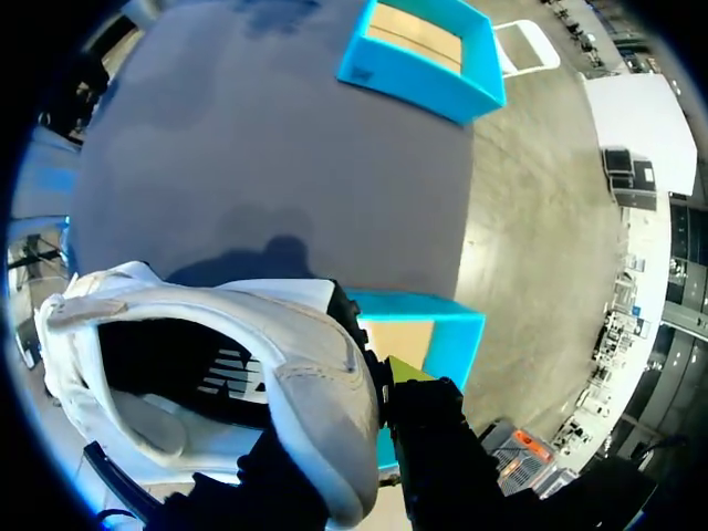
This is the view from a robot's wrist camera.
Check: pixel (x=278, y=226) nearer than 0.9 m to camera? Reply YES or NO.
YES.
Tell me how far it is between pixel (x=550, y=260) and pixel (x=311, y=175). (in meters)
2.503 m.
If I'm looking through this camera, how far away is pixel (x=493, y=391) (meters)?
2.002 m.
